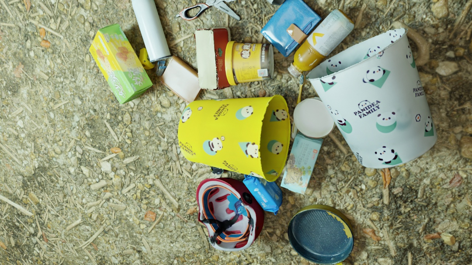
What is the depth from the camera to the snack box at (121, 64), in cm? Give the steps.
Edges: (99, 29), (138, 96)
Actual size parallel to the image plane ≈ 24.3 cm
Size in pixels = √((138 - 99)² + (96 - 29)²) = 78 px
Focal length ≈ 340 px
Distance from the camera = focal length × actual size / size in pixels = 340 × 24.3 / 78 = 105.9 cm
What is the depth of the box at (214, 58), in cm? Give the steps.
Edges: (212, 27), (216, 89)
Actual size parallel to the image plane ≈ 17.4 cm
Size in pixels = √((216 - 212)² + (89 - 27)²) = 62 px
Distance from the camera = focal length × actual size / size in pixels = 340 × 17.4 / 62 = 95.4 cm
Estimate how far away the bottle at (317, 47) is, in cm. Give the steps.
Edges: (346, 15), (290, 74)
Actual size parallel to the image plane ≈ 20.3 cm
Size in pixels = √((346 - 290)² + (74 - 15)²) = 81 px
Distance from the camera = focal length × actual size / size in pixels = 340 × 20.3 / 81 = 85.2 cm
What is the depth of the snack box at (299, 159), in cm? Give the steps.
Edges: (309, 137), (291, 191)
Actual size parallel to the image plane ≈ 16.4 cm
Size in pixels = √((309 - 291)² + (191 - 137)²) = 57 px
Distance from the camera = focal length × actual size / size in pixels = 340 × 16.4 / 57 = 97.8 cm
